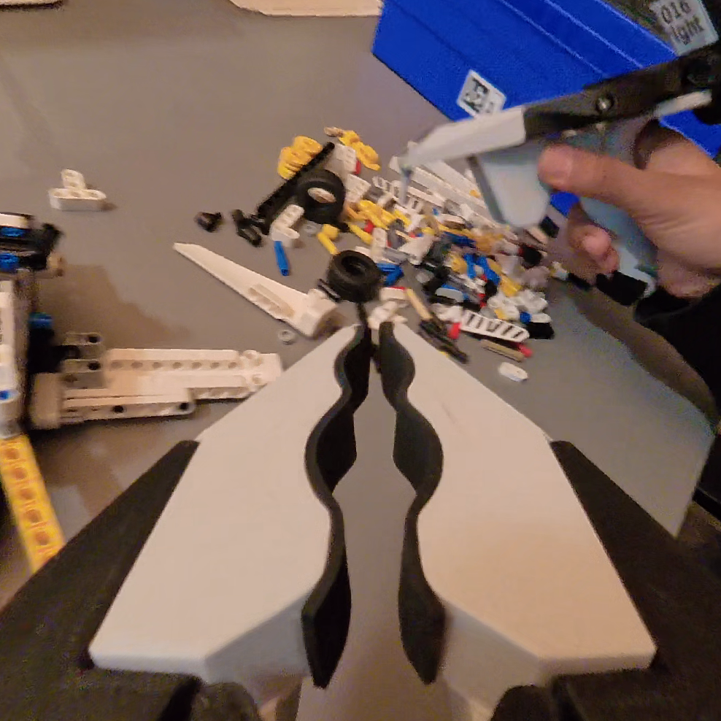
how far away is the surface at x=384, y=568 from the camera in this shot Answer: Depth: 230 millimetres.
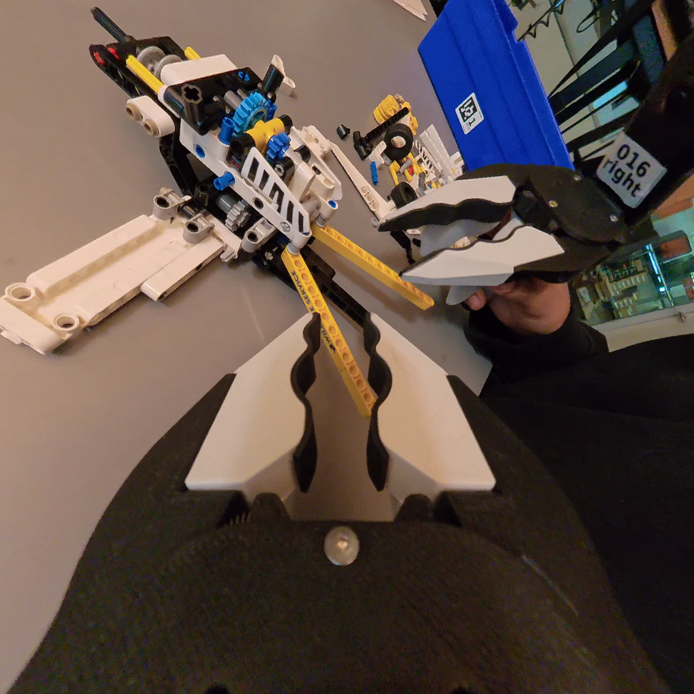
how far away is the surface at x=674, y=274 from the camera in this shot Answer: Depth: 4353 millimetres.
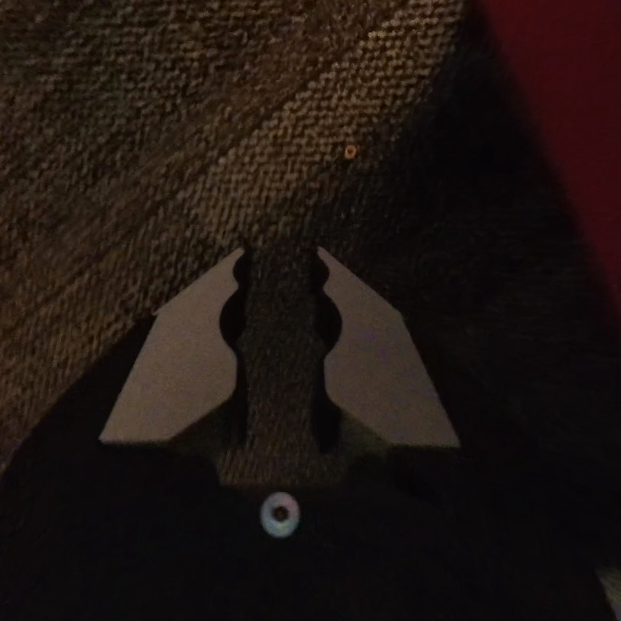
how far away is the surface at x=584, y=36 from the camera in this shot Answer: Depth: 165 millimetres.
